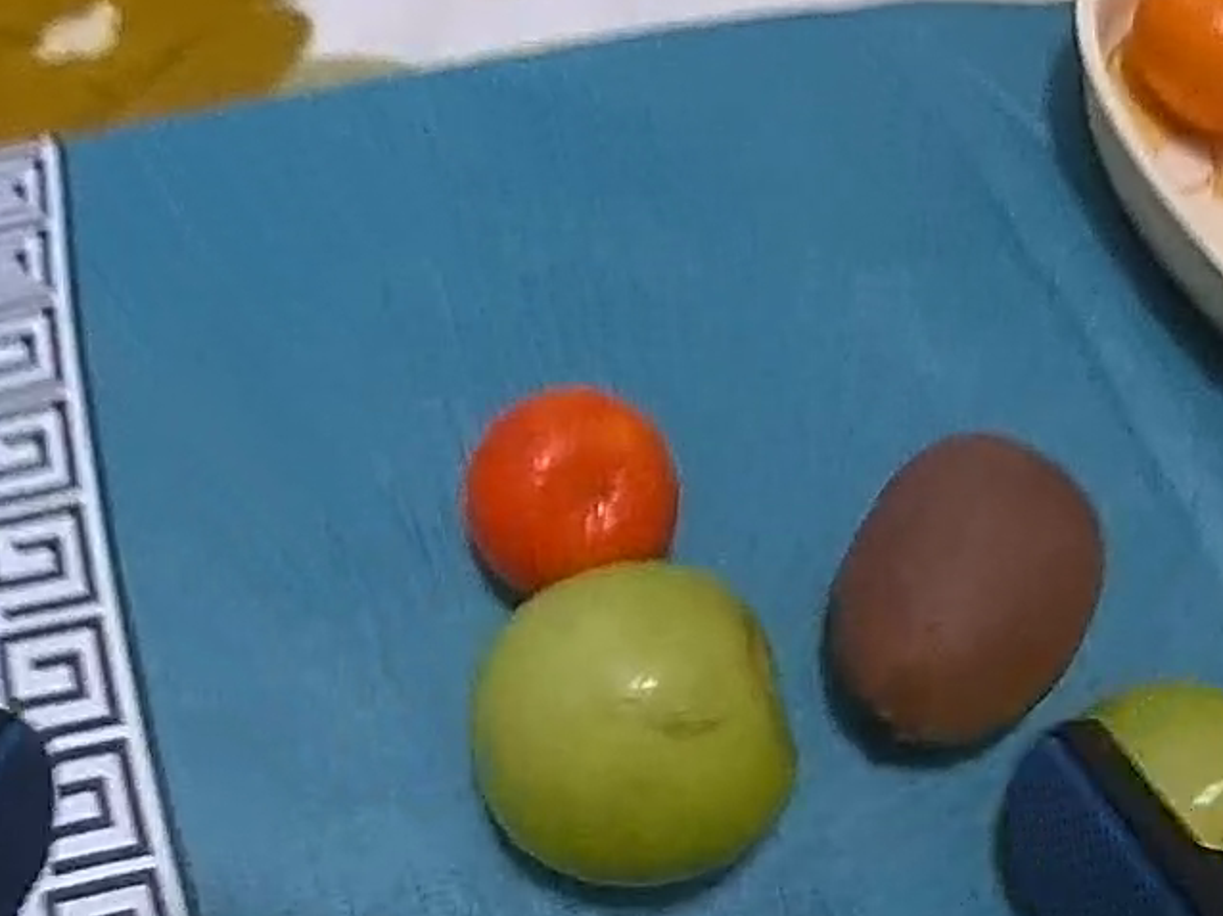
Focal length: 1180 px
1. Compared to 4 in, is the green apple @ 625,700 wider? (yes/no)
No.
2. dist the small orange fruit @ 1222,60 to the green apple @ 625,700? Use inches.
10.1 in.
